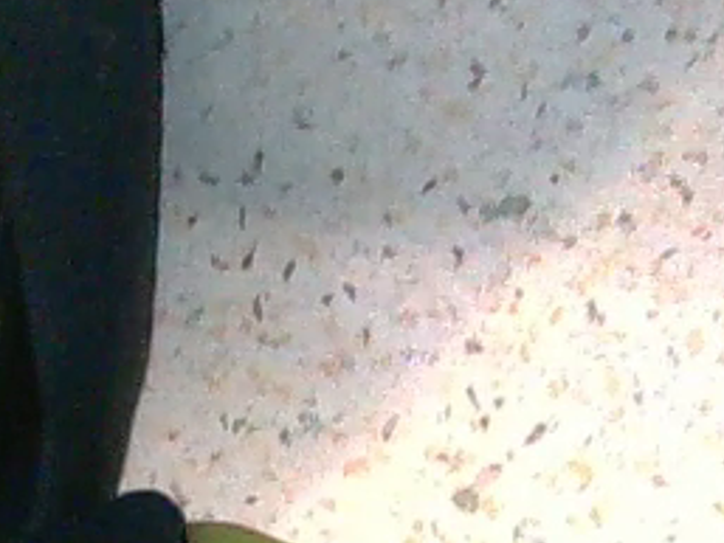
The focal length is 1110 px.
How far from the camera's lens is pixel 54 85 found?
14.8cm

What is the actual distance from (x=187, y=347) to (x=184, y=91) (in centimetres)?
3.9

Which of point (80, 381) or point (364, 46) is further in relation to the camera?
point (364, 46)

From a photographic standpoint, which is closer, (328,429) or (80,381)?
(80,381)

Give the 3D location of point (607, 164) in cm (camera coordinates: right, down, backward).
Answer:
(3.6, -1.6, -17.4)

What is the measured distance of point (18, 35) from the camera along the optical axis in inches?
5.88

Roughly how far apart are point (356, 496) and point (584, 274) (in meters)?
0.048

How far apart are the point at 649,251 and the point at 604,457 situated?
3.1cm

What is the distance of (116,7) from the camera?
15.4 cm

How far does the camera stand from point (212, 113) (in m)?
0.167

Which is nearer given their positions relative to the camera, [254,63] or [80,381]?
[80,381]

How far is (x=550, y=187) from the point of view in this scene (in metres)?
0.173

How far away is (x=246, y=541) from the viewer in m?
0.088

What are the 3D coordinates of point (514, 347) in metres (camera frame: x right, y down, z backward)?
(0.022, 0.011, -0.173)

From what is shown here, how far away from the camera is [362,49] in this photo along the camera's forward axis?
169 millimetres

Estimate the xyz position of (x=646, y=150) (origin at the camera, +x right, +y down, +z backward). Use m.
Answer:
(0.042, -0.019, -0.174)

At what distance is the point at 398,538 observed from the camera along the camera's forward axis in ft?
0.566

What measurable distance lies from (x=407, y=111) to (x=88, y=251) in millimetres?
56

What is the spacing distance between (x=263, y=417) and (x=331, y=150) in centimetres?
4.2

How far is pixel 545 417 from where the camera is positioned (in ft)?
0.572
